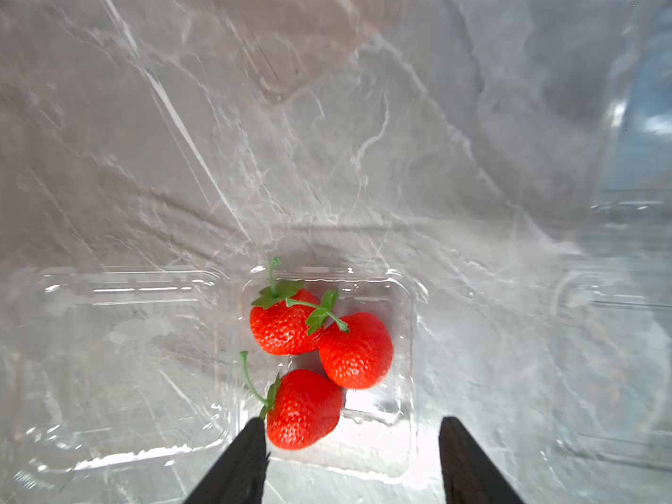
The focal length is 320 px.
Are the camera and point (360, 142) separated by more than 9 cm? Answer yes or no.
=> Yes.
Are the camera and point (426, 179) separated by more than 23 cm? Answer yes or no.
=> No.
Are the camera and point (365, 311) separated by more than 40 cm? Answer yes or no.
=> No.
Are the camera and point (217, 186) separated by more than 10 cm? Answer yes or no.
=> Yes.
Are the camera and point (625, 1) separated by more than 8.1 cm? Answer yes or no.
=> Yes.
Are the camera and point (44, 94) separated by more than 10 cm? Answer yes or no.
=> Yes.
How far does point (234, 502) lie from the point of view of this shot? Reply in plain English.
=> Point (234, 502) appears at a camera distance of 7.4 cm.
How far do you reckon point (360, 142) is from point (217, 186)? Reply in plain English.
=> A straight line from point (360, 142) to point (217, 186) would be 10.0 cm long.
